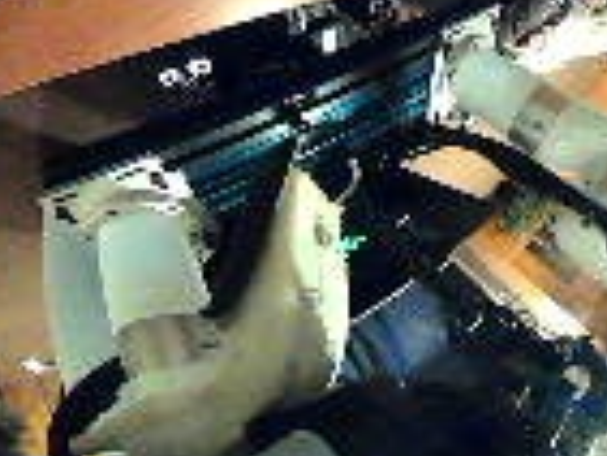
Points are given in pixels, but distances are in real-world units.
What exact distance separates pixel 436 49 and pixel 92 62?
0.366 meters

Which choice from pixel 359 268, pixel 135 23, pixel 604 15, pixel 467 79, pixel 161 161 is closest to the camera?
pixel 135 23

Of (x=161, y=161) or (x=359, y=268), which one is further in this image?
(x=359, y=268)

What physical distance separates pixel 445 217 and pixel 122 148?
390mm

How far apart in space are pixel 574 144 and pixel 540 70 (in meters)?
0.777

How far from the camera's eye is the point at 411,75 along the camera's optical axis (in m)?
0.363

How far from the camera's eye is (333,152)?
1.369 ft

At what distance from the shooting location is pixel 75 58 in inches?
5.85

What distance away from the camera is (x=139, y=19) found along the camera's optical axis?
0.470ft

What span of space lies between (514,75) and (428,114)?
14.6 centimetres

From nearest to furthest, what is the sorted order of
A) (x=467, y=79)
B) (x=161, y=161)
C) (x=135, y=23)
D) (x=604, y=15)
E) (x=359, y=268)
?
(x=135, y=23)
(x=161, y=161)
(x=467, y=79)
(x=359, y=268)
(x=604, y=15)

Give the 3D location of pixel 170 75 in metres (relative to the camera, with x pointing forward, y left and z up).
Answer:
(0.282, 0.130, 0.127)

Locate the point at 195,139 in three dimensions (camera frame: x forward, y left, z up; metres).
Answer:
(0.299, 0.099, 0.072)

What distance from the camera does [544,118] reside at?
0.305 metres

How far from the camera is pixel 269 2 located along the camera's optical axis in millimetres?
162

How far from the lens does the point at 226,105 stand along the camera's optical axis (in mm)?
310

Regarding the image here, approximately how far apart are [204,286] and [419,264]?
20.9cm

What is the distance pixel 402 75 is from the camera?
356 mm

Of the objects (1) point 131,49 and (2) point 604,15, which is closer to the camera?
(1) point 131,49

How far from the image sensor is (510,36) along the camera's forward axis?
658 millimetres

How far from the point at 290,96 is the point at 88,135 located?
97.3 centimetres

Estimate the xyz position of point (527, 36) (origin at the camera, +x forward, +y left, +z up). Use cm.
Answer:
(67.0, -62.8, 44.8)
